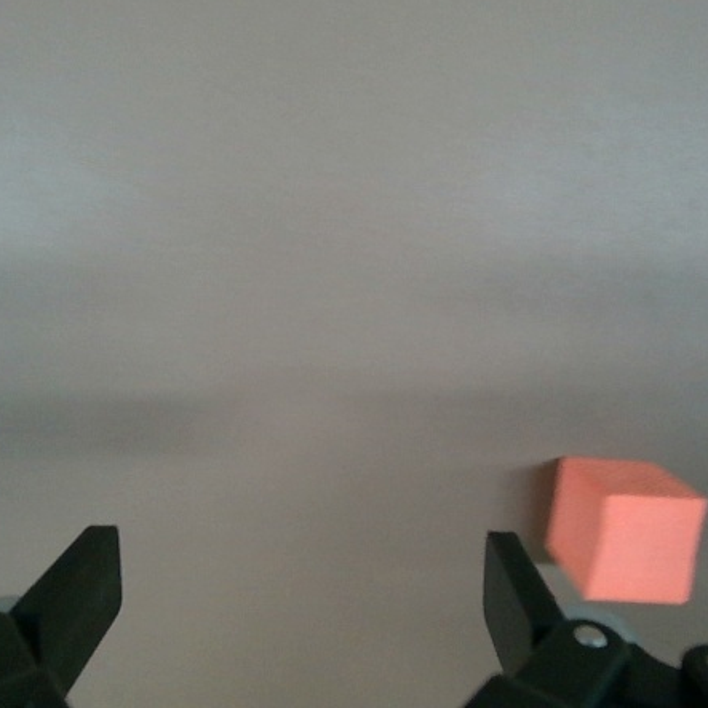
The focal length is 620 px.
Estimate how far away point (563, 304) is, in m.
0.374
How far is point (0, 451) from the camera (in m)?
0.372
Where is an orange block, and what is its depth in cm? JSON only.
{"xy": [627, 520], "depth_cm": 33.5}
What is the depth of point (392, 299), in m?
0.368
